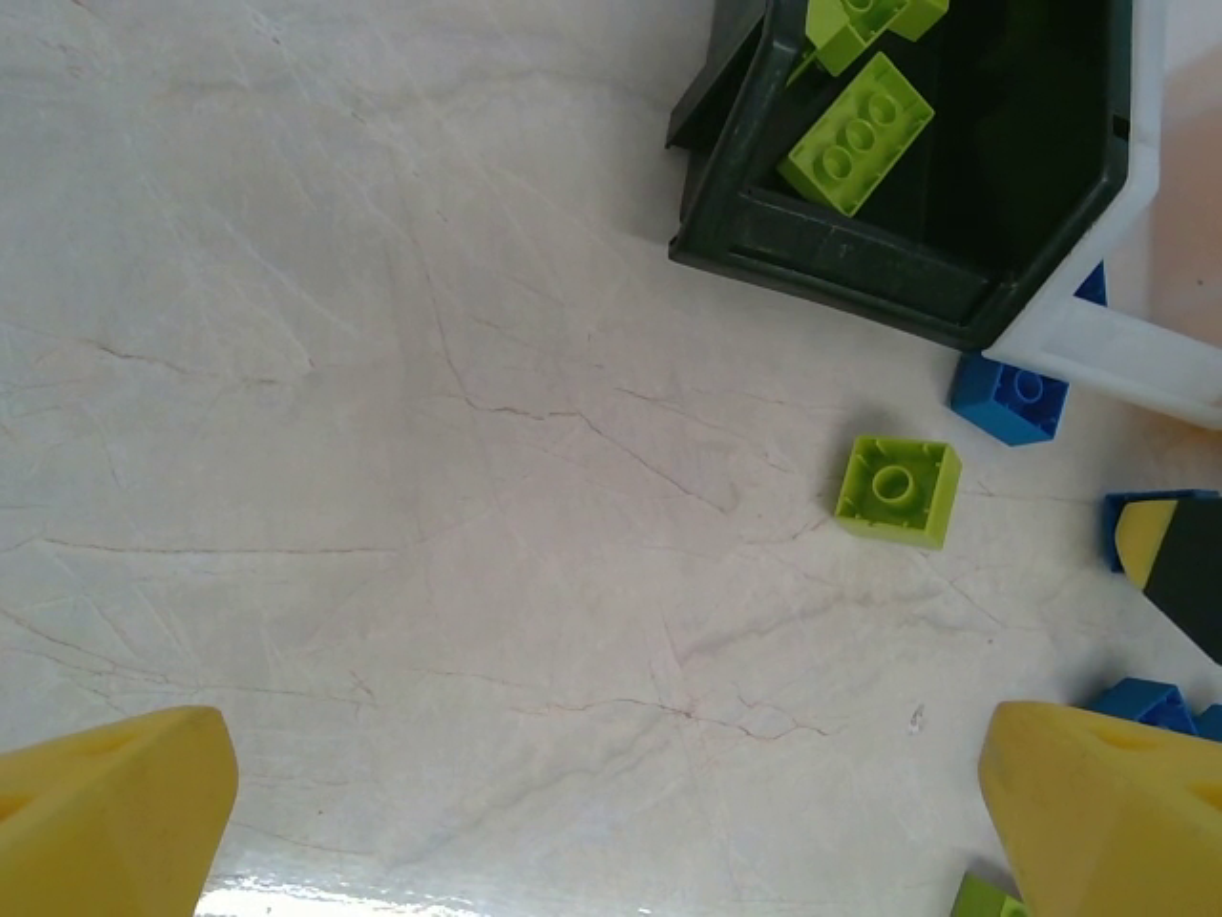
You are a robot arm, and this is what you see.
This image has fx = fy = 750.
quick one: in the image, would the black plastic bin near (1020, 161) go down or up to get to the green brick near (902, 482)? Down.
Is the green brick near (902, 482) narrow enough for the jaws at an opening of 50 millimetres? Yes.
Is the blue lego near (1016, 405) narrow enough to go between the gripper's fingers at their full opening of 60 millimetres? Yes.
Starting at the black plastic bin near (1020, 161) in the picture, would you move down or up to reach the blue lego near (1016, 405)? Down.
